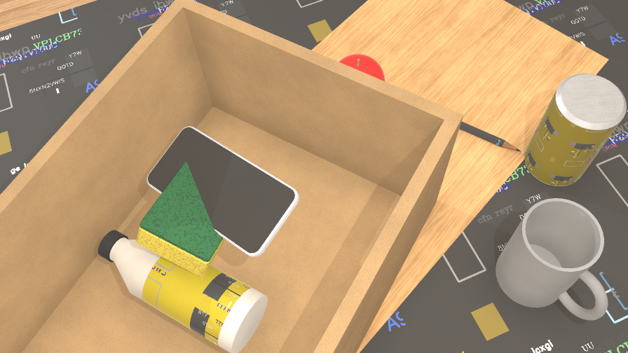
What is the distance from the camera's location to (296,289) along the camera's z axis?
63.5 cm

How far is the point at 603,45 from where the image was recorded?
77.7cm

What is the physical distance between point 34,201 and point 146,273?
12.0 centimetres

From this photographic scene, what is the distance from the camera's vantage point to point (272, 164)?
70.7 centimetres

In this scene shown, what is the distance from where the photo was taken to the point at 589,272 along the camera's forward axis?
1.782 ft

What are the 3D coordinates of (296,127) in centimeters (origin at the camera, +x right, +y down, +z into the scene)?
(-1.9, -5.4, 67.9)

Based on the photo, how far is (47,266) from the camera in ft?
1.931

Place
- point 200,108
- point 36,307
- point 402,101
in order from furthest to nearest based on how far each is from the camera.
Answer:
point 200,108 > point 36,307 > point 402,101

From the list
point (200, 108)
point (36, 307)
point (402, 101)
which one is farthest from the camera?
point (200, 108)

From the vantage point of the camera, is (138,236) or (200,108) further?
(200,108)

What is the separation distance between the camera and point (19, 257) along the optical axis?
545 mm

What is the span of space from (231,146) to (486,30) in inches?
14.14

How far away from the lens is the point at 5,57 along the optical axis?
0.801 metres

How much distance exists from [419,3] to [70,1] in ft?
3.915

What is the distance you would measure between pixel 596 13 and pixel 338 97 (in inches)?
16.83

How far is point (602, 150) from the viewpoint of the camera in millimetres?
705

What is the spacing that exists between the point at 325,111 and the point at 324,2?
26.7cm

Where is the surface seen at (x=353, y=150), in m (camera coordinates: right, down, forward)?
(0.042, -0.028, 0.655)

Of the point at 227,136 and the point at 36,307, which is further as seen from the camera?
the point at 227,136

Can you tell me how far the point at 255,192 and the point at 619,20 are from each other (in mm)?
542

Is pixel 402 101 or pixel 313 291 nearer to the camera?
pixel 402 101

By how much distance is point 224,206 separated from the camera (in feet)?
1.908

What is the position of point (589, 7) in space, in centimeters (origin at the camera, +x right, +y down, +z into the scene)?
(36.0, -22.1, 80.9)
